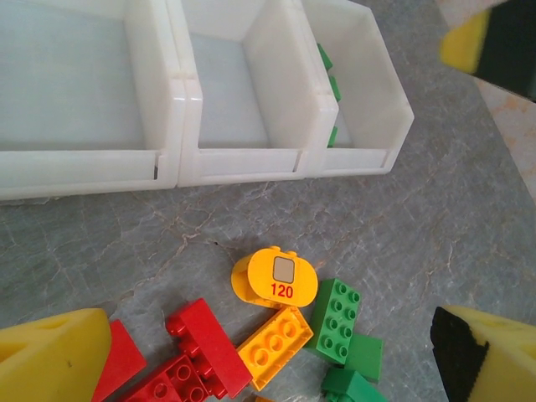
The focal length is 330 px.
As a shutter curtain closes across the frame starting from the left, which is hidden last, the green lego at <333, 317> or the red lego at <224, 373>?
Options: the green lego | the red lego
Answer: the green lego
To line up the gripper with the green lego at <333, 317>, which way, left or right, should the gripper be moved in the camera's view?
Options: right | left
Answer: right
